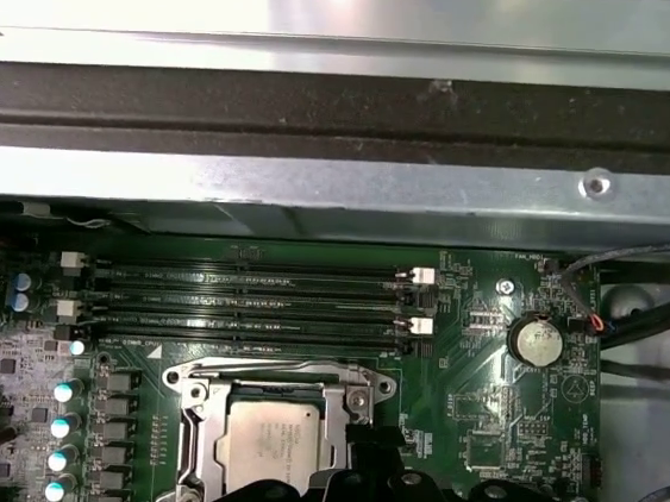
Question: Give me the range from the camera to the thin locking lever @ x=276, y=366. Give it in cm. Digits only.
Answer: 20.7

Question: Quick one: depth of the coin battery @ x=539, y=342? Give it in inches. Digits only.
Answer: 8.0

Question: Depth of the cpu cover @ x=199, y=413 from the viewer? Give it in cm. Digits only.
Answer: 20.5

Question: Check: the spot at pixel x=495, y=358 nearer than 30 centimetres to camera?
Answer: yes

